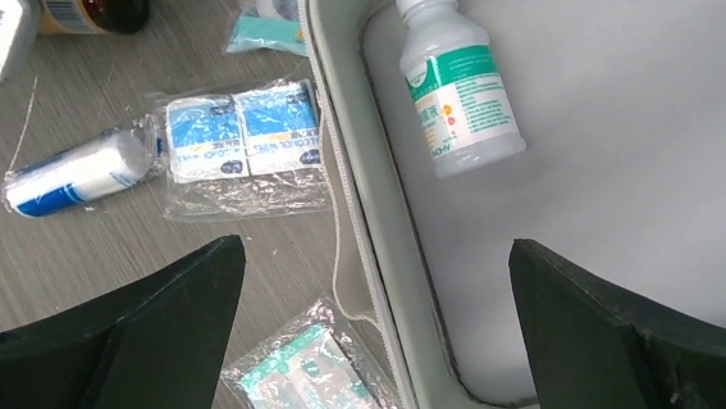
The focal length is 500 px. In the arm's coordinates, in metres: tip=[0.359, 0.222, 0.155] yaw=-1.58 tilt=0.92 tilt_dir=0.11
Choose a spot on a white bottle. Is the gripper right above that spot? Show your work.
White bottle: at (447, 60)
Spot straight below the gripper: (413, 231)
Error right in the picture ≈ 0.019 m
Error up in the picture ≈ 0.080 m
Picture right, in the arm's axes = (cos(yaw), sin(yaw)) = (cos(-1.58), sin(-1.58)) = (-0.009, -1.000)
Picture up, in the arm's axes = (-sin(yaw), cos(yaw)) = (1.000, -0.009)
Move = error right × picture right + error up × picture up = 0.019 × (-0.009, -1.000) + 0.080 × (1.000, -0.009) = (0.080, -0.020) m
Target = tip + move = (0.359, 0.222) + (0.080, -0.020) = (0.439, 0.202) m
Length of the move = √(0.080² + (-0.020)²) = 0.082 m
Lined up (within 0.02 m)? 0.082 ≥ 0.02, so no
